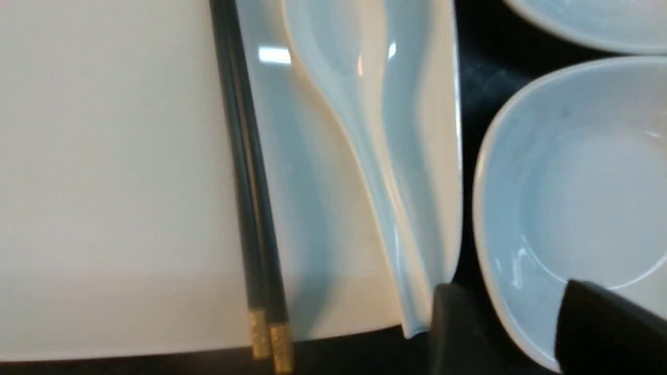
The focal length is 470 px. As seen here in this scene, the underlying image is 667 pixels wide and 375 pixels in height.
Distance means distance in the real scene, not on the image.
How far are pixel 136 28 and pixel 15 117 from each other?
0.07 meters

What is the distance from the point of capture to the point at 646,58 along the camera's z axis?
0.20m

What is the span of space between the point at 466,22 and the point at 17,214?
214 millimetres

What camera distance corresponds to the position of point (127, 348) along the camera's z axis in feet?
0.68

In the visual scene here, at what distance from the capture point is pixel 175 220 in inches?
8.17

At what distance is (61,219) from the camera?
0.20 meters

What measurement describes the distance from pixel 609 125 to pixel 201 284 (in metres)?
0.19

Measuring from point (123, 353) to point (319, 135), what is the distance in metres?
0.13

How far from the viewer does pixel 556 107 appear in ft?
0.66

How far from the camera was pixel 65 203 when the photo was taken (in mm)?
205

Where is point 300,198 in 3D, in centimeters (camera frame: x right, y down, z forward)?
(-1.9, 0.1, 21.2)

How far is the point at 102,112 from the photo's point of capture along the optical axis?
0.21 m

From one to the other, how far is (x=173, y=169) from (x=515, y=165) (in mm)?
150

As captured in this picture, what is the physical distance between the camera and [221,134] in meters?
0.21

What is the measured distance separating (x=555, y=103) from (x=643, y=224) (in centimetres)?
6.7

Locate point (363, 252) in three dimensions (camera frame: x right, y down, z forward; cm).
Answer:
(0.9, 2.6, 21.2)

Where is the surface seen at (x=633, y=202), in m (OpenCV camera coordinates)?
(0.128, 0.003, 0.209)

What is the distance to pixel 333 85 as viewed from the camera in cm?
20.9
